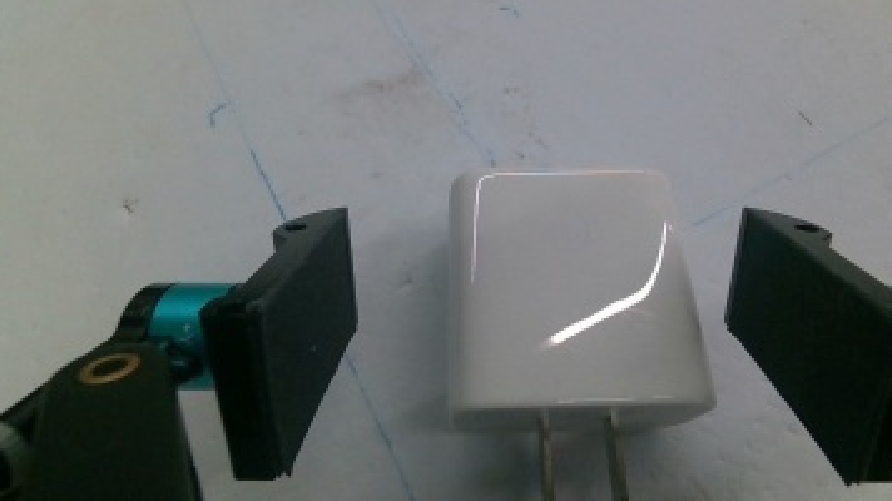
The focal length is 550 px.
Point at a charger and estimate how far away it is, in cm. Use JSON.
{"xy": [577, 344], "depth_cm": 9.6}
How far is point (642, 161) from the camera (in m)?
0.15
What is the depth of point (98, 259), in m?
0.13
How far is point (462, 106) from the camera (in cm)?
15.6
